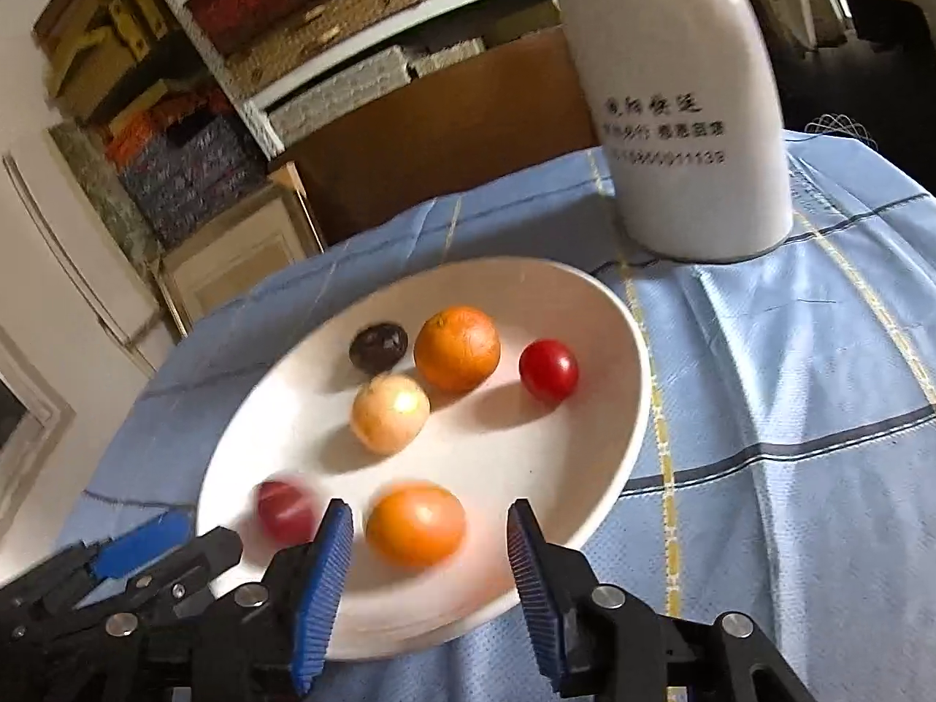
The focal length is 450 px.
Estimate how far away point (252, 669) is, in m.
0.06
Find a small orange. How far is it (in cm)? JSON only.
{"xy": [457, 346], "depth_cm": 23.0}
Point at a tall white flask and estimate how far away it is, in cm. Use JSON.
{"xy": [652, 96], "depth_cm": 18.9}
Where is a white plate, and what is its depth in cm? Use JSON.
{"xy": [493, 445], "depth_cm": 21.7}
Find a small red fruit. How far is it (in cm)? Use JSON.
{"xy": [550, 372], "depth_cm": 20.3}
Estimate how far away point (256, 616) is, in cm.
7.0
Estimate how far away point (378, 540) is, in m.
0.17
